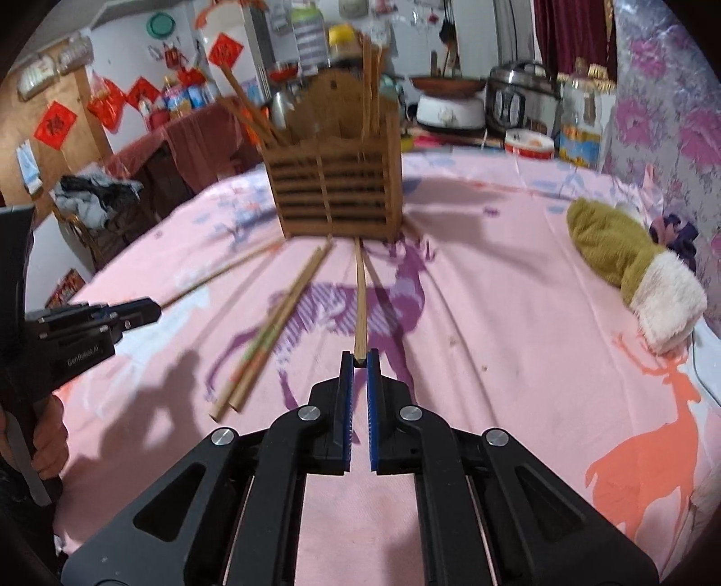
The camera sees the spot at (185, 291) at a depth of 279 mm.
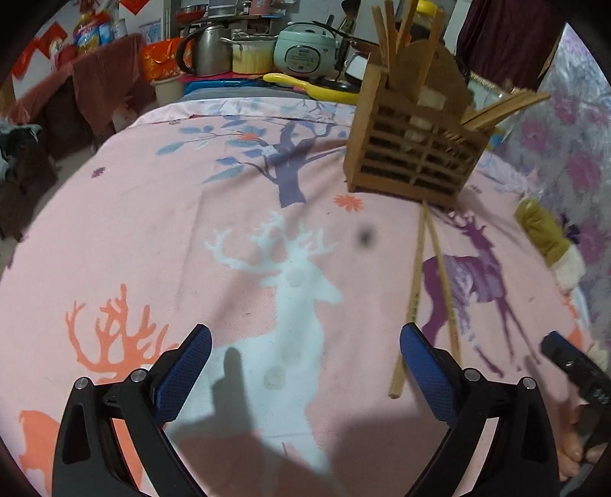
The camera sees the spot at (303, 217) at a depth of 203 mm.
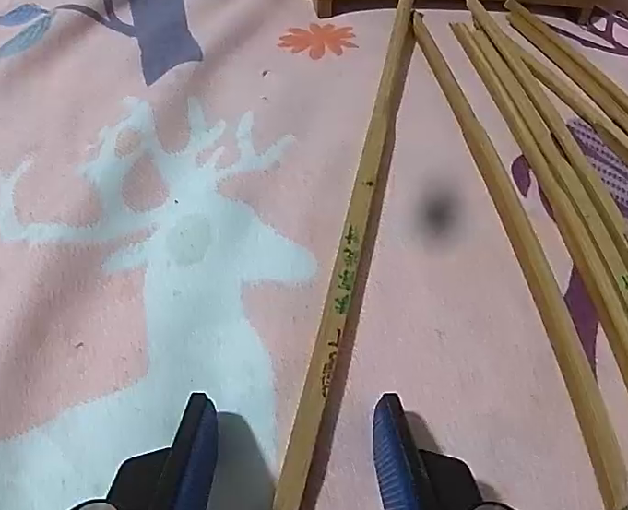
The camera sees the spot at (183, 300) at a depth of 144 mm.
